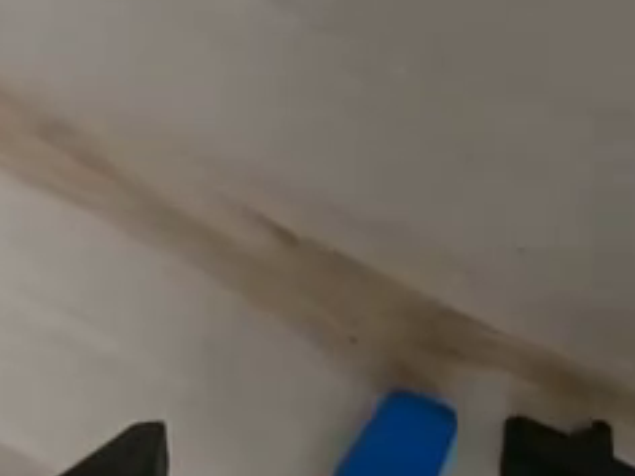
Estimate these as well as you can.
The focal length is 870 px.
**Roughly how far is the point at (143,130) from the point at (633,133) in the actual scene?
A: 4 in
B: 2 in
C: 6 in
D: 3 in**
B

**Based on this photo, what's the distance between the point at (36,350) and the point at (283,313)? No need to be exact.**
1 in

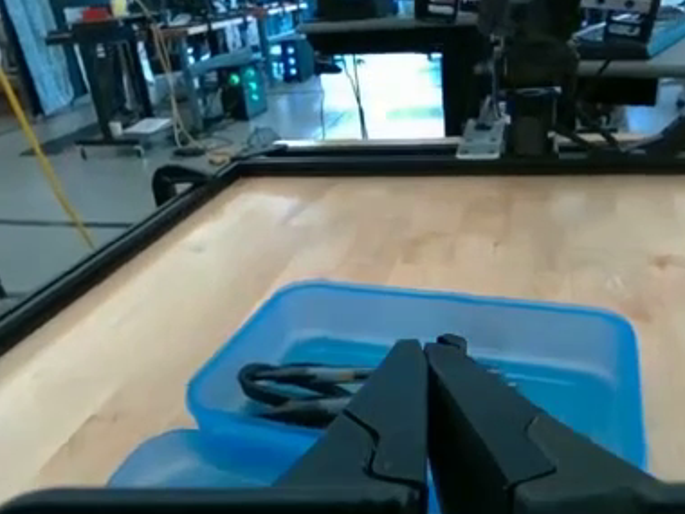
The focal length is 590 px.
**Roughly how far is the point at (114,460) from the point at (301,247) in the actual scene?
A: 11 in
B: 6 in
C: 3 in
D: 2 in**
A

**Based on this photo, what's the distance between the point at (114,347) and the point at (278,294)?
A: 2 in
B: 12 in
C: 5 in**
C

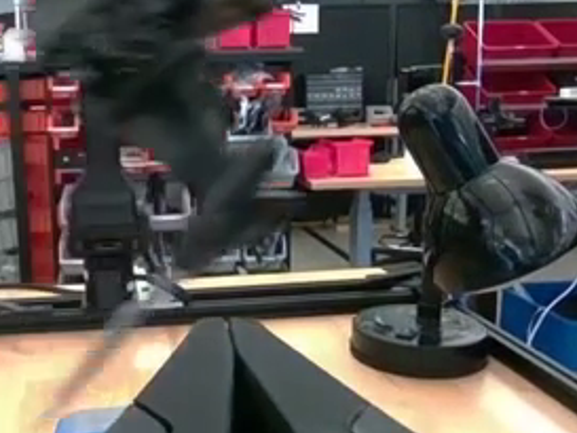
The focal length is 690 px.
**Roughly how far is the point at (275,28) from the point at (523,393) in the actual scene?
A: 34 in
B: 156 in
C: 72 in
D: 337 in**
C

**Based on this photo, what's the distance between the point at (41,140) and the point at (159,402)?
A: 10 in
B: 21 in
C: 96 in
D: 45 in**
C

